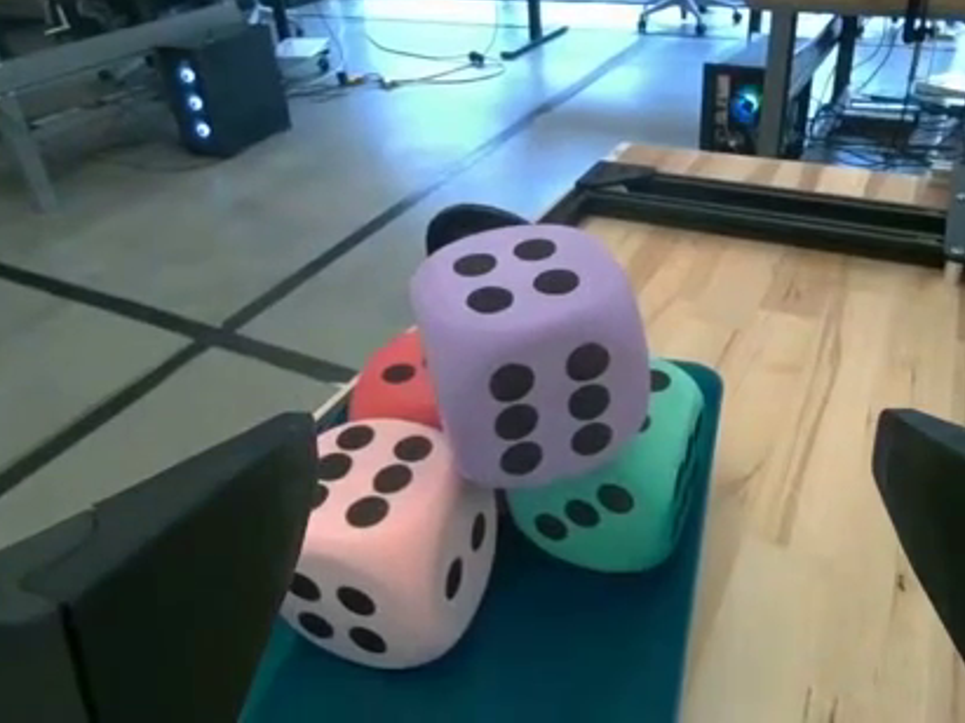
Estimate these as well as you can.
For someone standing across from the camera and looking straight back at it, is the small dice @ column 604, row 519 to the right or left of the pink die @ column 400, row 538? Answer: Left.
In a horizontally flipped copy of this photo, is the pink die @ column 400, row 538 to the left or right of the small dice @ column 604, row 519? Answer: Right.
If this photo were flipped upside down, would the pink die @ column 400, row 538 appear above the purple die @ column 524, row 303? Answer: Yes.
